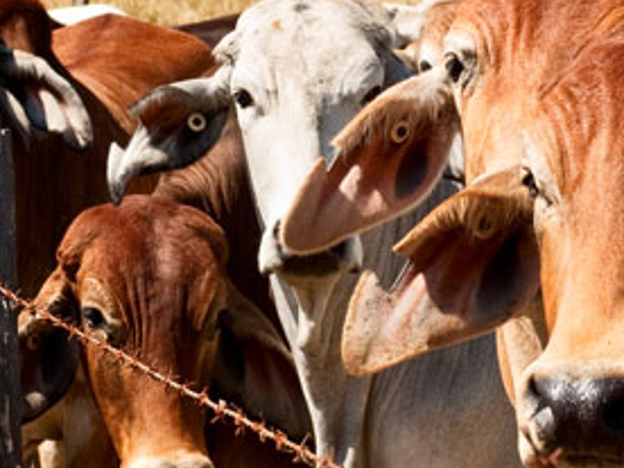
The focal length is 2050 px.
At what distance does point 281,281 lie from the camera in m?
4.99

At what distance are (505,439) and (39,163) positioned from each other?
2722mm

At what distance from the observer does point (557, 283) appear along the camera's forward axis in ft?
10.4

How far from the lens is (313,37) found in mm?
5180

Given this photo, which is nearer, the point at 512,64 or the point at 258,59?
the point at 512,64

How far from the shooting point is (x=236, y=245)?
603 cm

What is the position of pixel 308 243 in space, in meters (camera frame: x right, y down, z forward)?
(-0.01, 0.02, 4.38)

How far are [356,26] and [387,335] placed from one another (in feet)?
5.89

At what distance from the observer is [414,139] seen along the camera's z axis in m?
4.29

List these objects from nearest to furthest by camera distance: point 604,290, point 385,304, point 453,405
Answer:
point 604,290 → point 385,304 → point 453,405

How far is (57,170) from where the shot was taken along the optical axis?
23.5 feet

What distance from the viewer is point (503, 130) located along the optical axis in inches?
155

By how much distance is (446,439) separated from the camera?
4891mm

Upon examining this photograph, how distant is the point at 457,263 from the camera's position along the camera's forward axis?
3.53 metres

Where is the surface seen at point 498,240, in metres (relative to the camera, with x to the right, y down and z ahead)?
(0.32, 0.01, 3.48)

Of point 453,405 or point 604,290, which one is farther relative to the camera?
point 453,405

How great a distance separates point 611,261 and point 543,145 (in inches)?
11.6

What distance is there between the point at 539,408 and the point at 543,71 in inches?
50.8

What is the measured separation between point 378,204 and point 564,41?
1.77 ft

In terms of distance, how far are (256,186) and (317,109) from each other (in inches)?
9.9

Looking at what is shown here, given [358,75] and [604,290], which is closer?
[604,290]

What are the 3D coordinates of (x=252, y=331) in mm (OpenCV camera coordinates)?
(-158, 256, 5405)

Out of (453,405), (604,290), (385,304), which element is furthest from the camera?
(453,405)
